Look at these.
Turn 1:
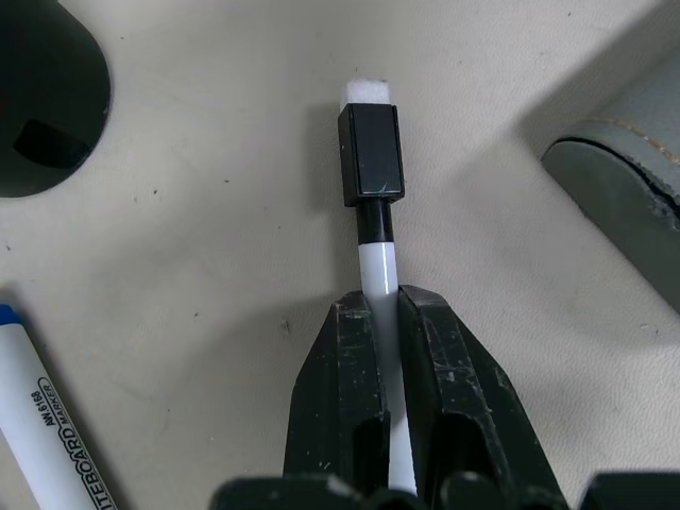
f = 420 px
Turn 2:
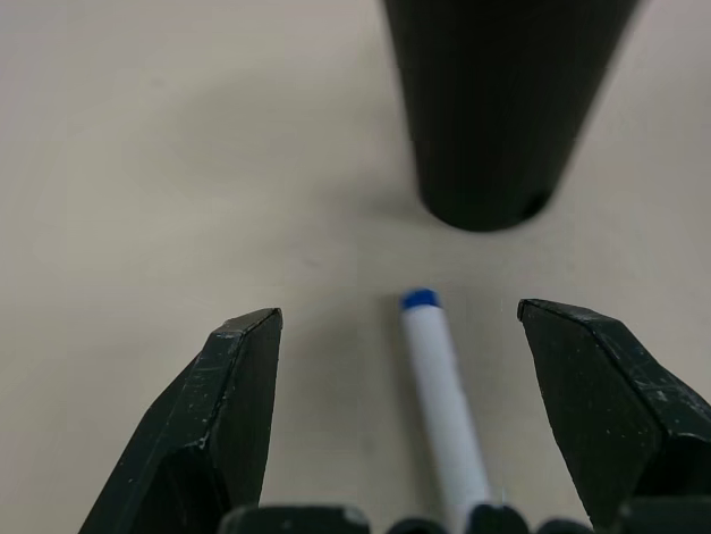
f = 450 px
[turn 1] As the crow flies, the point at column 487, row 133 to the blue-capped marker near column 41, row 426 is 140 millimeters.
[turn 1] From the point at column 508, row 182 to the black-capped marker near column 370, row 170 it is 38 millimeters.
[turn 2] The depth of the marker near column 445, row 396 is 134 millimeters.
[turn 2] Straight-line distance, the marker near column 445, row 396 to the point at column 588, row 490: 61 millimeters.
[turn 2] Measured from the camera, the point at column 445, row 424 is 130 millimeters away.
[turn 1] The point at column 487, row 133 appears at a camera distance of 112 millimeters.
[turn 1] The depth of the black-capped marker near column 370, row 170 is 100 millimeters.
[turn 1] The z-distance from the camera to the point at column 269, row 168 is 117 millimeters.
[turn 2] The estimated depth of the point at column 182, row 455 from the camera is 59 millimeters.
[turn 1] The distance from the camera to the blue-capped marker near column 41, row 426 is 108 millimeters.
